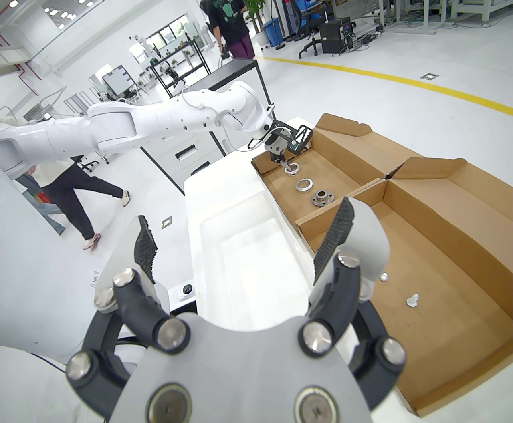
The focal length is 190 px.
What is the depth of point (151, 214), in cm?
205.1
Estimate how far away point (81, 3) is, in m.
3.97
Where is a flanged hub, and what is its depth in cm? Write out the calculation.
Location: (321, 197)
Edge pixels: (312, 203), (331, 193)
Size in the image = √((331 − 312)² + (203 − 193)²) = 21 px
Real size ≈ 5.6 cm
Distance = focal length × real size / size in the image = 190 × 5.6 / 21 = 50.7 cm
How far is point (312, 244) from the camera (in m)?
0.44
